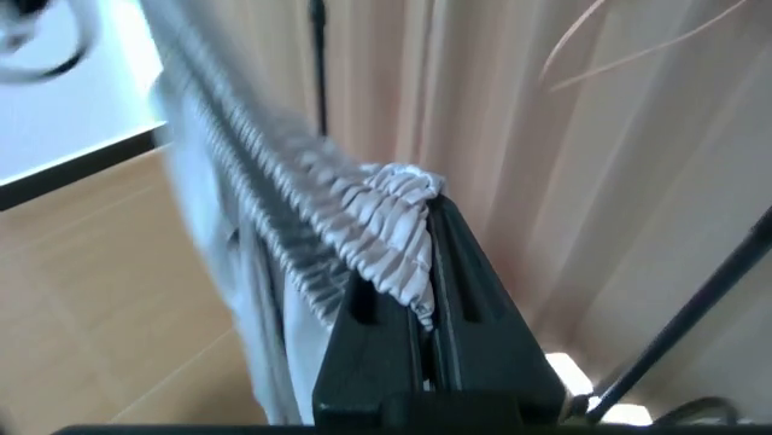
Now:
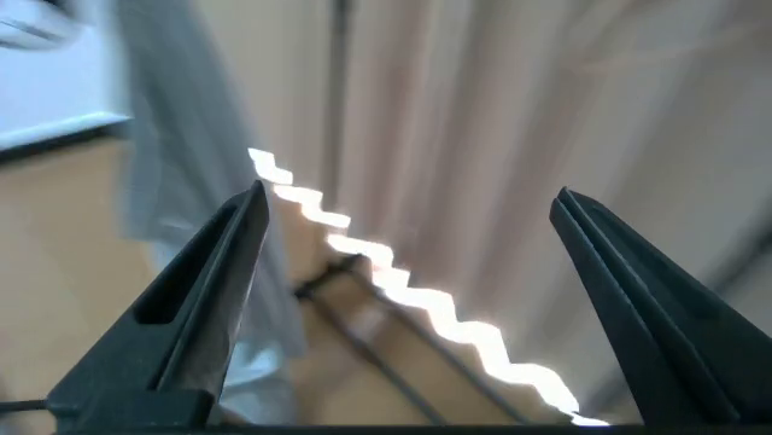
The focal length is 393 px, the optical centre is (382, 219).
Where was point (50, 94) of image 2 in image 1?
[38, 129]
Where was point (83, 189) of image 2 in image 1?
[82, 221]
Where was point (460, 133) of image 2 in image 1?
[449, 133]
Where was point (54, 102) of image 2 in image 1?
[43, 136]
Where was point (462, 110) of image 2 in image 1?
[449, 110]
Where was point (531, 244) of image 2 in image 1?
[532, 236]
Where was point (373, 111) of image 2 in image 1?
[360, 118]
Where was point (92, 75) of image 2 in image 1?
[77, 105]
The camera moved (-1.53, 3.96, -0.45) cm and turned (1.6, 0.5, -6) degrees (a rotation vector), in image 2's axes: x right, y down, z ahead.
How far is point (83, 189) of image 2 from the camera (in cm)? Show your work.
Same point in image 1: (82, 221)
Lens distortion: small
Without the rotation = (82, 221) rotated by (-1.6, -0.5, 6) degrees = (78, 200)
Shift in y = 200 - 189 = 11 px
Pixels from centre = 200 - 219 = -19 px
Depth = (focal length * move down - pixels from centre * move ahead) / shift = (393 * 3.96 - (-19) * (-0.45)) / 11 = (1556.28 - 8.55) / 11 = 1547.73 / 11 = 140.7 cm
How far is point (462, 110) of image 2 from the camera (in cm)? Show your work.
Same point in image 1: (449, 110)
Lens distortion: small
Without the rotation = (449, 110) rotated by (-1.6, -0.5, 6) degrees = (455, 129)
Shift in y = 129 - 110 = 19 px
Pixels from centre = 129 - 219 = -90 px
Depth = (focal length * move down - pixels from centre * move ahead) / shift = (393 * 3.96 - (-90) * (-0.45)) / 19 = (1556.28 - 40.5) / 19 = 1515.78 / 19 = 79.8 cm
